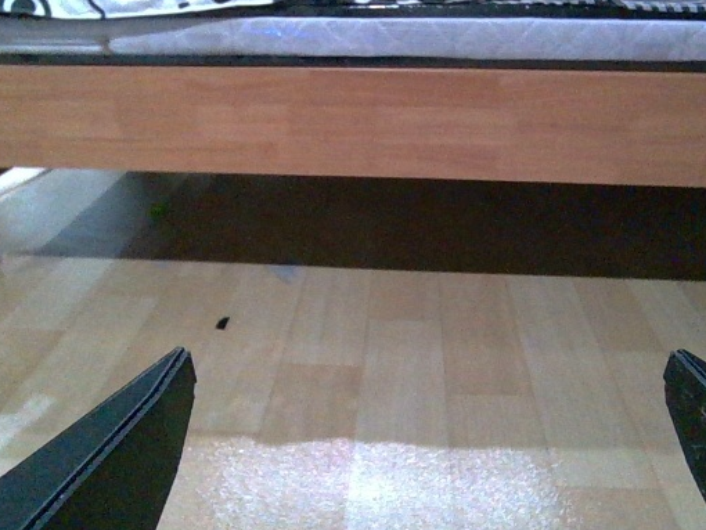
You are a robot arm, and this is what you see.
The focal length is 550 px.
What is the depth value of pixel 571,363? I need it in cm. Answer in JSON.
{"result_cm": 86.2}
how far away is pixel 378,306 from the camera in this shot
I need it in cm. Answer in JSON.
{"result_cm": 99.6}
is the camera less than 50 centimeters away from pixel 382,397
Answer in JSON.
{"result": false}
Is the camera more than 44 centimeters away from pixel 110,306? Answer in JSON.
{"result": true}
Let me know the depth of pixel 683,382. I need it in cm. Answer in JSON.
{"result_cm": 9.3}
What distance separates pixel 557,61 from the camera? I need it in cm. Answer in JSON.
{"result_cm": 78.4}
